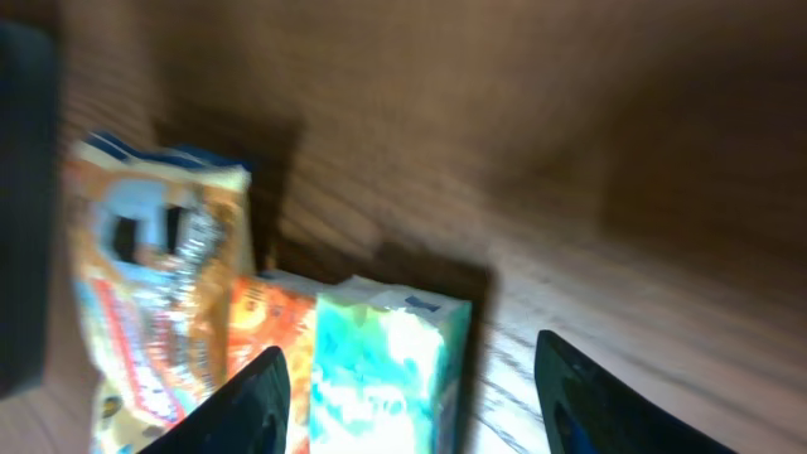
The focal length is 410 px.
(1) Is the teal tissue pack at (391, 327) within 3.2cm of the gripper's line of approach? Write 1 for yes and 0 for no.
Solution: 1
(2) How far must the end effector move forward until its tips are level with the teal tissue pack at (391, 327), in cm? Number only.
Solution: 3.5
